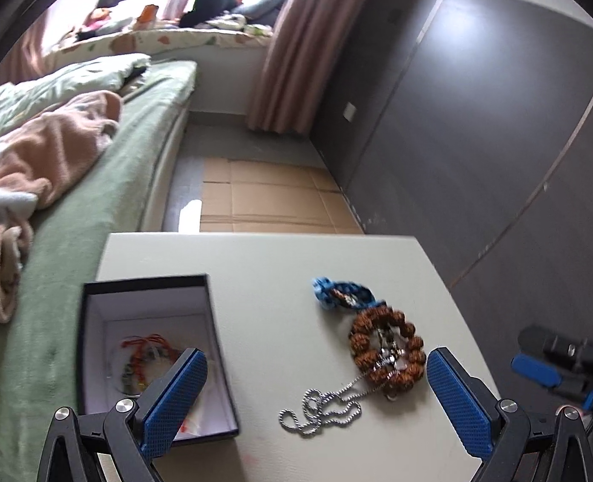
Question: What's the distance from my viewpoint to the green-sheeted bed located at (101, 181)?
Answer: 0.317 m from the camera.

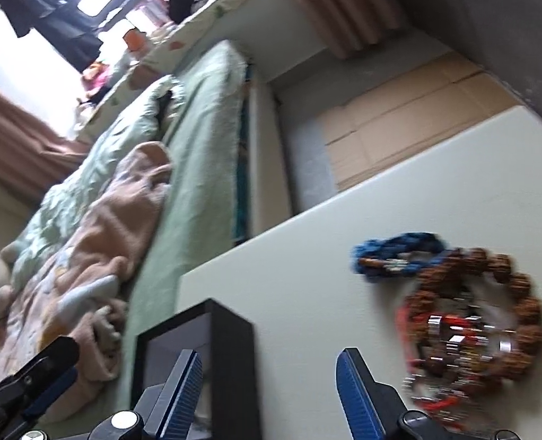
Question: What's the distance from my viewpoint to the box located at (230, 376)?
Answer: 0.223 m from the camera.

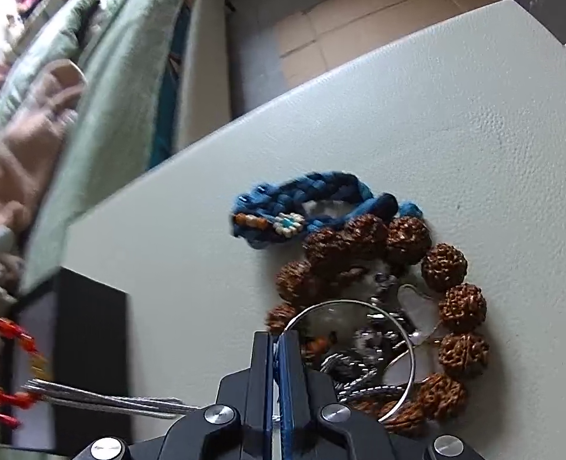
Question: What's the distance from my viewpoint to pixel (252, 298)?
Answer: 0.190 m from the camera.

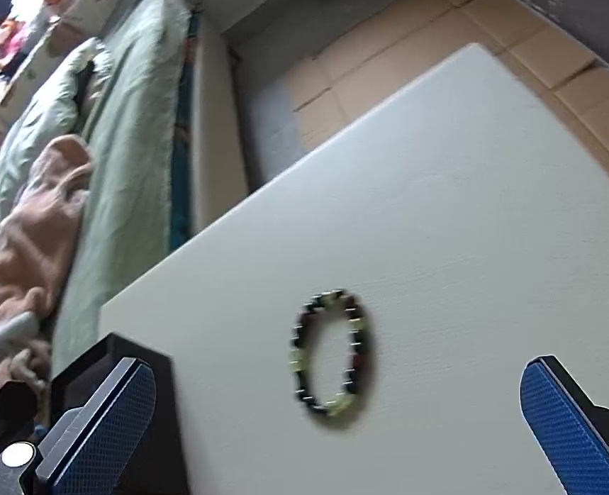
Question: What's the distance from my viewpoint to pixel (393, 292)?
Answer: 0.241 m from the camera.

